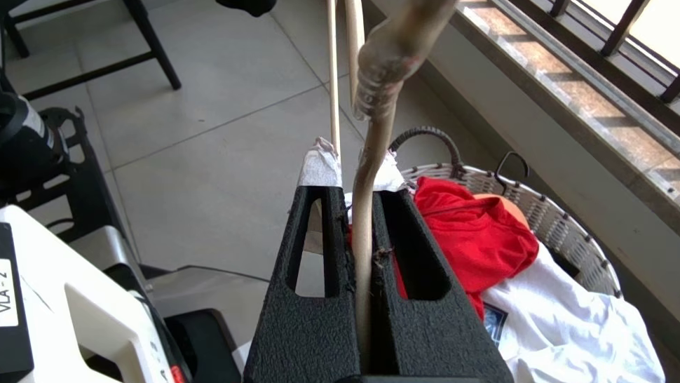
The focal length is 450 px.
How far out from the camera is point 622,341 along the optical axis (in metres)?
0.526

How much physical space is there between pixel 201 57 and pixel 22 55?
0.573m

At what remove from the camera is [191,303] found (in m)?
0.663

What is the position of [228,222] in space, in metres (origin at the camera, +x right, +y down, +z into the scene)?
(-0.254, 0.069, 1.022)

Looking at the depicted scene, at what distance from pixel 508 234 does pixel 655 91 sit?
398 mm

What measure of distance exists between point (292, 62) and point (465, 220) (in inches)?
34.20

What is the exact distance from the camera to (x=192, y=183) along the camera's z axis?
1.079 m

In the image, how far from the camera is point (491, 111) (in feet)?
3.362

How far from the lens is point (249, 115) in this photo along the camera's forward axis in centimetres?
118.7

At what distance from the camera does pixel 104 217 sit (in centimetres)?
62.7

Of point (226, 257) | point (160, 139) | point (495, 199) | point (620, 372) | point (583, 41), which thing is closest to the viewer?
point (620, 372)

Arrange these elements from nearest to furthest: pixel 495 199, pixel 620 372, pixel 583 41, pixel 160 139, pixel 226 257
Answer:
pixel 620 372, pixel 495 199, pixel 583 41, pixel 226 257, pixel 160 139

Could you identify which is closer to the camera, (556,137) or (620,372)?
(620,372)

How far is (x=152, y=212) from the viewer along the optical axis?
41.00 inches

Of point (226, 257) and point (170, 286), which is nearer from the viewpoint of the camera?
point (170, 286)

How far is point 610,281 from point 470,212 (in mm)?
187

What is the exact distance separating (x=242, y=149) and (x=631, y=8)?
2.717 ft

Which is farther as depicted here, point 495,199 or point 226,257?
point 226,257

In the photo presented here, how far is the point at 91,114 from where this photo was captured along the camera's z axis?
1216 mm

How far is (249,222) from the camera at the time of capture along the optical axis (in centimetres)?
102.0

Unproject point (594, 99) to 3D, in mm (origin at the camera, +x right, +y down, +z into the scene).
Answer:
(449, -163, 830)

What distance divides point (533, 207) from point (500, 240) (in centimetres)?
11.0

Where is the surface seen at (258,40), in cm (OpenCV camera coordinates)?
(-24.7, -45.4, 133.9)
